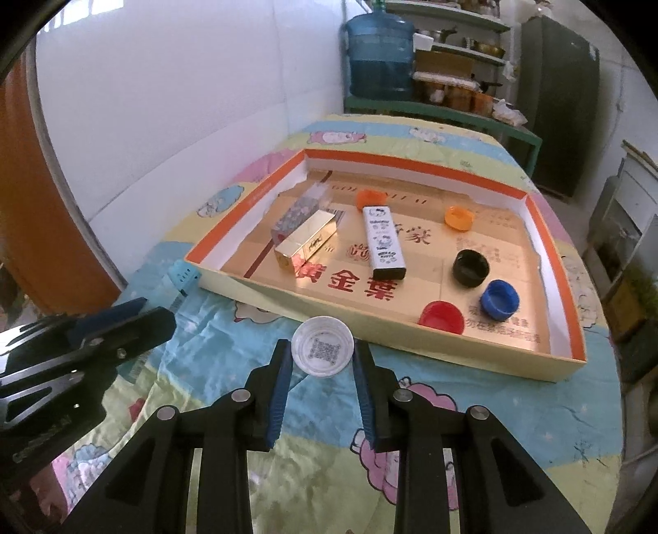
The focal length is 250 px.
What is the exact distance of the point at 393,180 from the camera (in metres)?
0.290

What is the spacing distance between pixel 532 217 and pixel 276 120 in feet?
1.534

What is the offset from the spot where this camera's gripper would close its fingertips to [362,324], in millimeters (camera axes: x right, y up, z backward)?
(20, 12, -12)

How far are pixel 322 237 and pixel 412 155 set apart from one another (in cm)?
26.9

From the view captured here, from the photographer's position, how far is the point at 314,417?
4.99 inches

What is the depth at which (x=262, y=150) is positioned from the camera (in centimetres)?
41.4

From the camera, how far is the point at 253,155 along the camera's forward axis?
392mm

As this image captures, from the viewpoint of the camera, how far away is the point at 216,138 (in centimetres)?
29.8

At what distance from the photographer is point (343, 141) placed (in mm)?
422

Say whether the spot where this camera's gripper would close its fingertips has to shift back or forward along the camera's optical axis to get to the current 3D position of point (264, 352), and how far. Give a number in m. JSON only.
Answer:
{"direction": "forward", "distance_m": 0.026}

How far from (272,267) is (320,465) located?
0.498 ft

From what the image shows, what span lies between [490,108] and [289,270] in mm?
1071

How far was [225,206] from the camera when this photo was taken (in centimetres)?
28.2

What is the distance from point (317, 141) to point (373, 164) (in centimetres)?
19.5

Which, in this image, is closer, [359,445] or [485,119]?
[359,445]

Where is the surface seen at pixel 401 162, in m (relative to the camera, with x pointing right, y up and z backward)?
(0.093, 0.144, -0.276)

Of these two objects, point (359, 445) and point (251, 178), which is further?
point (251, 178)

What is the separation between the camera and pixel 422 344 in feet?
0.439

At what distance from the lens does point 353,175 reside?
1.002 feet

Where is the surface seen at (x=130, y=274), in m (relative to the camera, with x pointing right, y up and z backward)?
(-0.216, 0.008, -0.221)

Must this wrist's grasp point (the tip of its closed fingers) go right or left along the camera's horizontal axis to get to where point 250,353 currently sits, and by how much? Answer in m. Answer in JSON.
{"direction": "left", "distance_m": 0.049}

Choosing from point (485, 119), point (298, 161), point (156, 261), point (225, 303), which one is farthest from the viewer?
point (485, 119)

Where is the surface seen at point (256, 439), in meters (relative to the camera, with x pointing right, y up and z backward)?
(-0.021, -0.048, -0.065)

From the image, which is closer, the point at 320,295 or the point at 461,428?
the point at 461,428

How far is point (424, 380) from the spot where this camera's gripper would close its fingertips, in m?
0.063

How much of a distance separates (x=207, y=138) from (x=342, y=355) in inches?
13.09

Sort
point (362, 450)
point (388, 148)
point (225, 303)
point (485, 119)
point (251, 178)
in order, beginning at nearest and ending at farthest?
point (362, 450)
point (225, 303)
point (251, 178)
point (388, 148)
point (485, 119)
